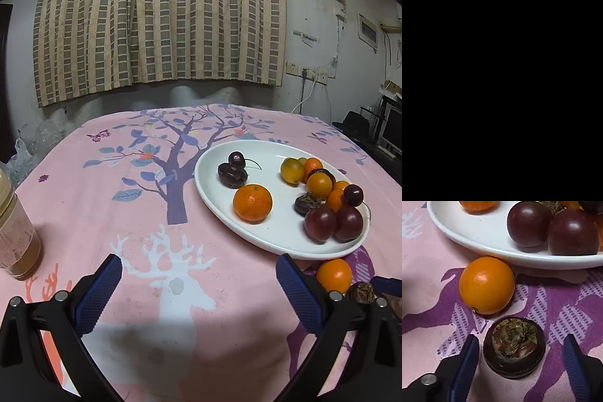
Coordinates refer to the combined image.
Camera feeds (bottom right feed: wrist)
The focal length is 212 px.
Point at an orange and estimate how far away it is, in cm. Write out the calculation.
Pixel: (487, 284)
Endpoints: (471, 308), (503, 261)
Size in the image = √((503 - 471)² + (308 - 261)²) = 57 px
Physical size ≈ 3.7 cm
Distance = focal length · physical size / size in the image = 212 · 3.7 / 57 = 13.8 cm
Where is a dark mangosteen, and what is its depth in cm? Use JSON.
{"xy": [514, 351], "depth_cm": 11.2}
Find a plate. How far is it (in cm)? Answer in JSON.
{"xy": [459, 223], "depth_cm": 20.3}
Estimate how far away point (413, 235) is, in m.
0.212
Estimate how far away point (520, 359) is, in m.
0.110
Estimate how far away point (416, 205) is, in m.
0.258
